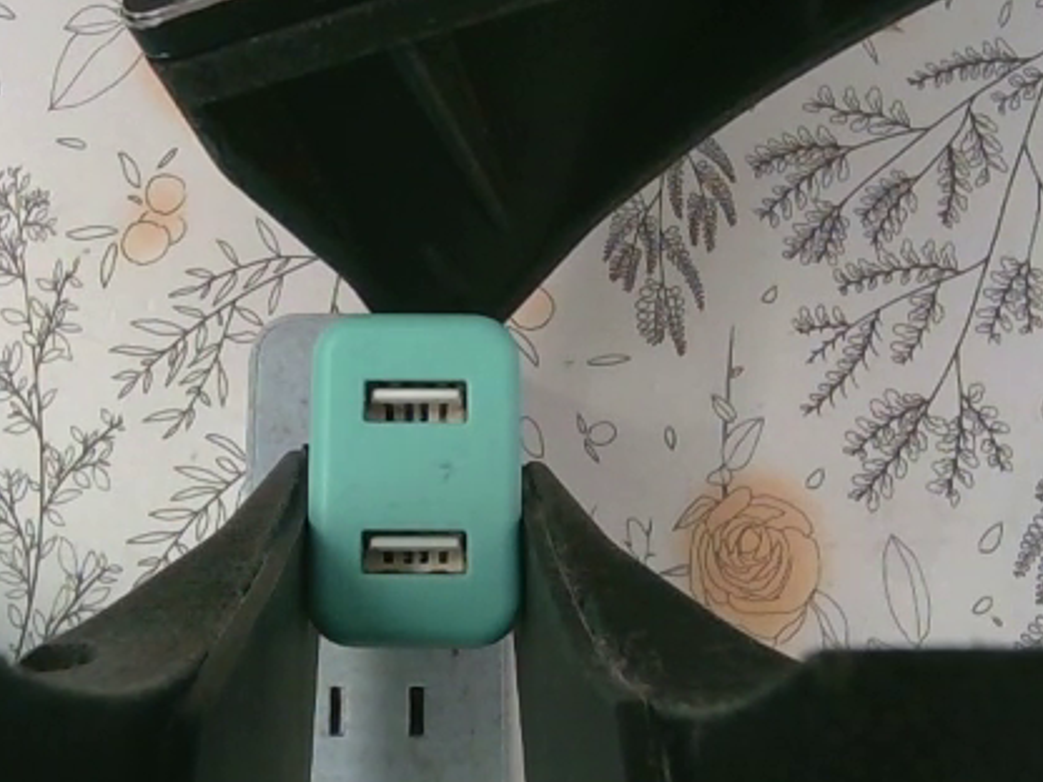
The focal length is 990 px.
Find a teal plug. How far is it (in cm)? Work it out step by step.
Location: (414, 495)
Edges: (414, 317), (414, 645)
Apparent size = 645 - 317 = 328 px
Real size ≈ 3.9 cm
Distance = focal length · real size / apparent size = 990 · 3.9 / 328 = 11.8 cm
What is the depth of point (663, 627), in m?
0.083
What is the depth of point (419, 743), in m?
0.157
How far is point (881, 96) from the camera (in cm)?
20.8
